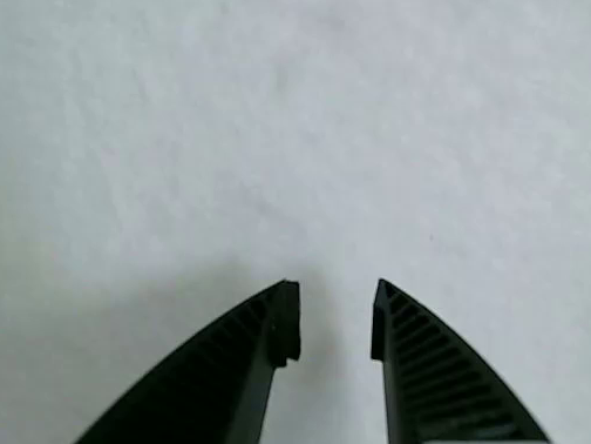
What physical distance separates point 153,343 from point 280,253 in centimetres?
4.2

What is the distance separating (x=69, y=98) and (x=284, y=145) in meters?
0.060

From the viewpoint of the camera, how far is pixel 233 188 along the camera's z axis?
0.486ft

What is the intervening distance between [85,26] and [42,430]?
0.110 metres

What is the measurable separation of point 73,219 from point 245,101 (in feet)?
0.188

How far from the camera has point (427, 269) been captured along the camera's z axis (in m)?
0.143

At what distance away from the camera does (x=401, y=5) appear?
0.151 meters

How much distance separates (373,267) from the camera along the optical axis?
14.4cm

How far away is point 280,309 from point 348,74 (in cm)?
7.2

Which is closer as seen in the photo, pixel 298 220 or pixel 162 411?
pixel 162 411

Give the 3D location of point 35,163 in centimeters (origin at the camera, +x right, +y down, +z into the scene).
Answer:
(-7.2, -1.6, 15.2)

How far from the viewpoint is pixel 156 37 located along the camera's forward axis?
15.2 cm

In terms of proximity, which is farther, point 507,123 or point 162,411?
point 507,123

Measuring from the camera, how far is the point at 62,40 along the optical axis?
15.3cm

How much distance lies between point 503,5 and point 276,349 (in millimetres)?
112

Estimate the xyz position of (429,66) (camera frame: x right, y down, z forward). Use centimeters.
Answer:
(3.8, -4.4, 14.9)

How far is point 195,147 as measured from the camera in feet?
0.481

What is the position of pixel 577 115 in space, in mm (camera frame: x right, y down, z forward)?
(79, -30, 144)

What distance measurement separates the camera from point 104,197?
0.150 metres

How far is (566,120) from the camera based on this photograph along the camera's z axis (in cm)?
14.4
